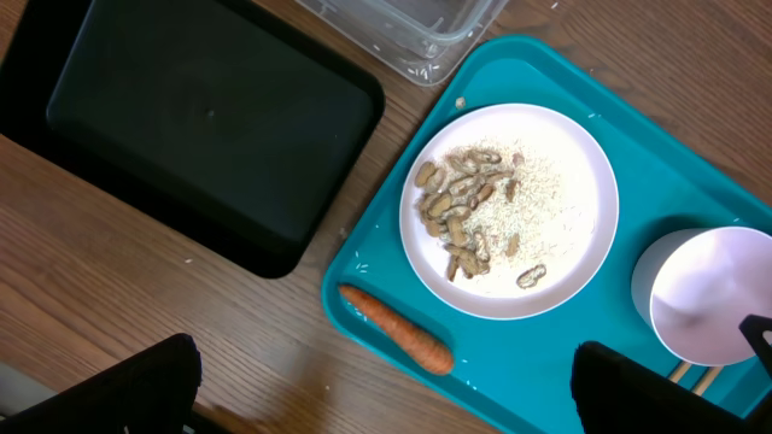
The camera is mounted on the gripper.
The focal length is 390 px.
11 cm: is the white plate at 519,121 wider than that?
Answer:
yes
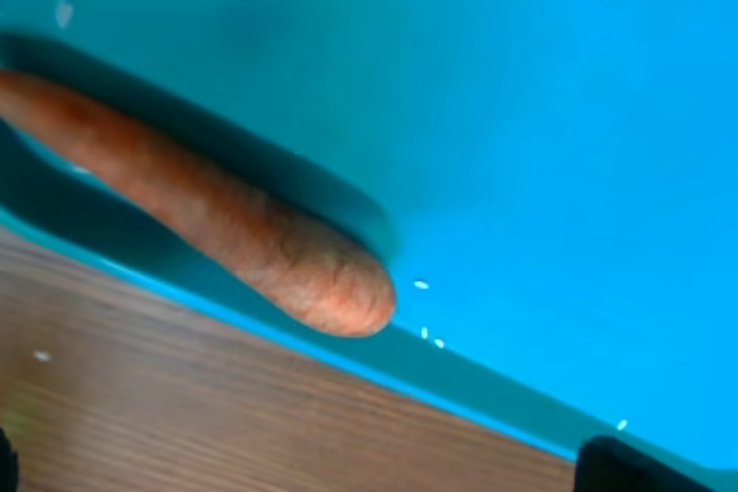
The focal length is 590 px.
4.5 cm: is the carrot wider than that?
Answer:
no
